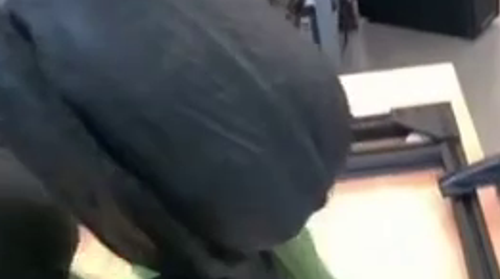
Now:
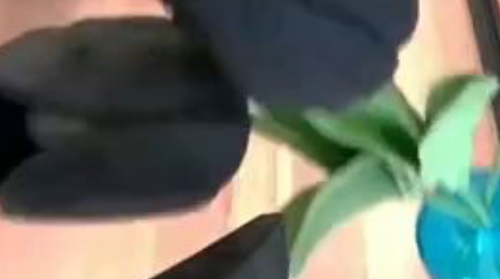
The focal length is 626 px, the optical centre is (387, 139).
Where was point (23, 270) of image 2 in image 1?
out of view
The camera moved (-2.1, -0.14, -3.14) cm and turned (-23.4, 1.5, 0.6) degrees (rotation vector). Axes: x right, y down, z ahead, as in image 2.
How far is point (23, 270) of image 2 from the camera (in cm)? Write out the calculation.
In image 1: out of view, so can't triangulate
Depth by eye ≈ 42.6 cm
